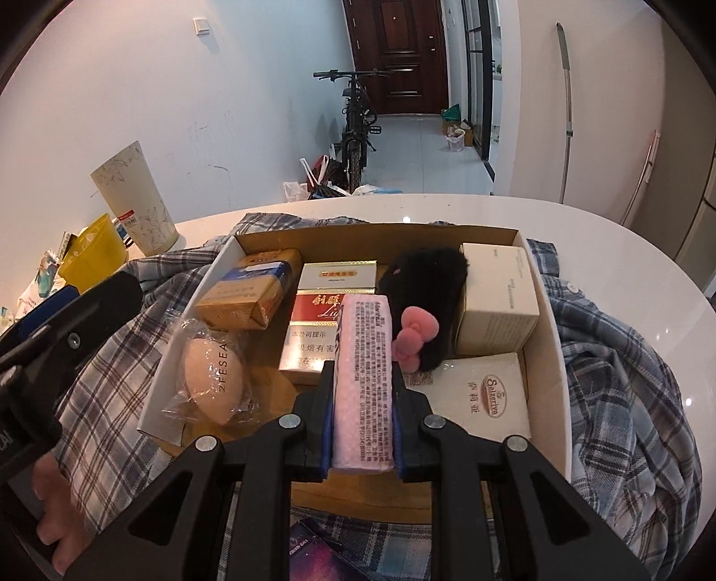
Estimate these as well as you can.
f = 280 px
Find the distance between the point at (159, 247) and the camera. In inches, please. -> 12.4
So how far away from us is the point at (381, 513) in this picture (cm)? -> 11.1
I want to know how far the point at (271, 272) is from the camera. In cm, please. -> 18.8
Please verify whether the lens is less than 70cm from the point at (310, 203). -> yes
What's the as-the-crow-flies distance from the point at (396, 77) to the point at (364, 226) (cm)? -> 385.3
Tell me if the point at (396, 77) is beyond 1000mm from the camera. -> yes
